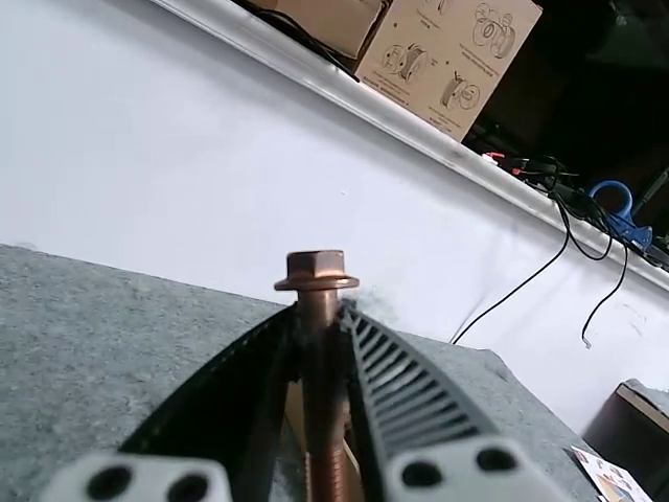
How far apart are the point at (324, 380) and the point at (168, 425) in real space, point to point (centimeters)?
4.5 centimeters or so.
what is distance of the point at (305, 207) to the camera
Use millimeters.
Close to 529 millimeters.
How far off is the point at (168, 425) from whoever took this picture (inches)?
Estimated at 3.5 inches.
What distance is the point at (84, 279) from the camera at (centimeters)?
Approximately 38.8 centimeters.
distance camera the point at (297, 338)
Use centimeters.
That's 12.1 centimeters.
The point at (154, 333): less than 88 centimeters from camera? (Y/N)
Y
